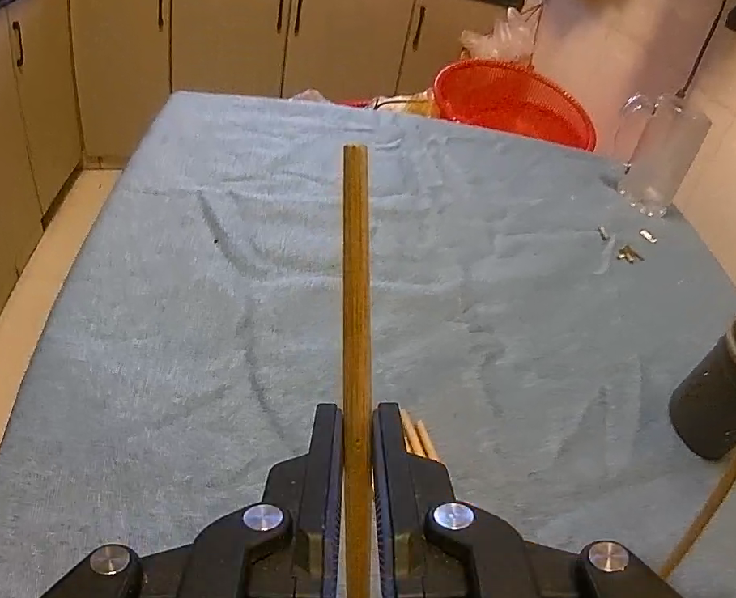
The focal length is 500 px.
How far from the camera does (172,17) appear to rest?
1.255 meters

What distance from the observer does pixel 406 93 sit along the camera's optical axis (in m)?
1.527

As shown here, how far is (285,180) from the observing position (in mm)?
463

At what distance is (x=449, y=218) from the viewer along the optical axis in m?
0.467

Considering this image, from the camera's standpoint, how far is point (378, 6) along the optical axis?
130.7cm

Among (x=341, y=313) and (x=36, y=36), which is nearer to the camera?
(x=341, y=313)

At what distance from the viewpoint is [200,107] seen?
0.546m

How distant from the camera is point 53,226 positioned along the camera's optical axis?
4.412ft

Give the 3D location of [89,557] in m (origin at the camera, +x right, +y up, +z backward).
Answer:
(-0.045, -0.043, -0.064)

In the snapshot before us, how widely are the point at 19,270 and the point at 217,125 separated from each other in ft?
3.473

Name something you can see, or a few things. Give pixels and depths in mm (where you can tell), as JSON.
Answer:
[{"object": "wooden chopstick", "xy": [356, 277]}, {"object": "blue-towelled table", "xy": [217, 366], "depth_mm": 303}, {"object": "clear glass jug", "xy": [658, 160]}, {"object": "red basket", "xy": [512, 112], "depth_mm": 1035}]

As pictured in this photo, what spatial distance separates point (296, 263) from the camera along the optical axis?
15.08 inches

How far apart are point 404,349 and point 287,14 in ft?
4.372

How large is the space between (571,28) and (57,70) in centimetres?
148.7

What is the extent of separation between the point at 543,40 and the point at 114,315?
134.6 cm

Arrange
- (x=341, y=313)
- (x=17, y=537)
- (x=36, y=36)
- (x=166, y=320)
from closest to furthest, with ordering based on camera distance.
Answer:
(x=17, y=537), (x=166, y=320), (x=341, y=313), (x=36, y=36)

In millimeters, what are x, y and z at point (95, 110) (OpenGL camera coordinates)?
(-933, 644, -1431)

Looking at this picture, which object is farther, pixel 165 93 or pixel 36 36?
pixel 165 93
